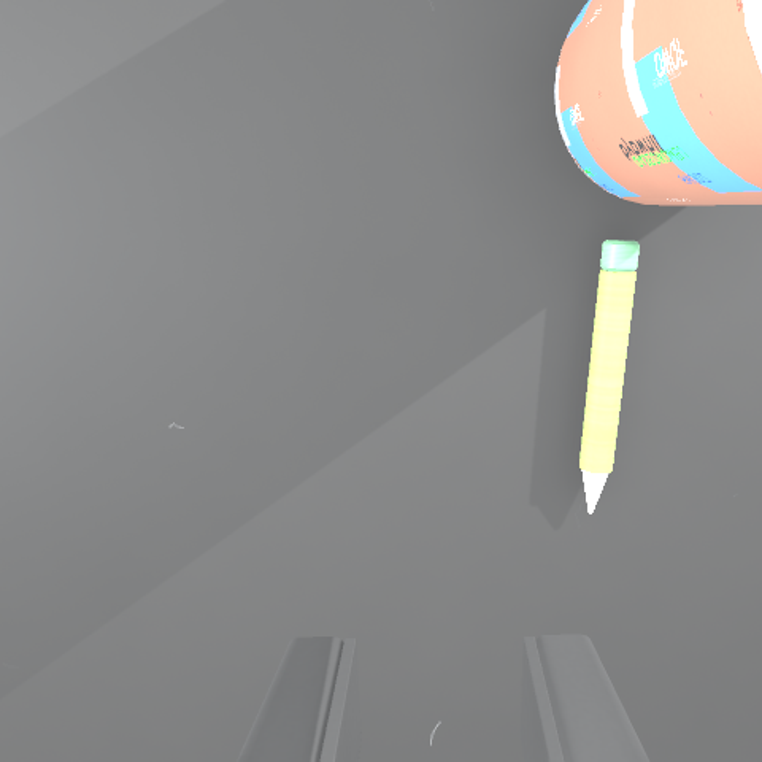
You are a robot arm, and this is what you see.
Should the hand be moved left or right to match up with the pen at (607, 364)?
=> right
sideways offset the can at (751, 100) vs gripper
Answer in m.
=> right: 0.042
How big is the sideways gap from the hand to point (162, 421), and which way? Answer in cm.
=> left: 9.2
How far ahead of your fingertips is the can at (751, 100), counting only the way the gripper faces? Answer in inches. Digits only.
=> 0.6
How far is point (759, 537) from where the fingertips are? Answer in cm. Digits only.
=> 17.9
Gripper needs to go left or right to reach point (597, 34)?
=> right
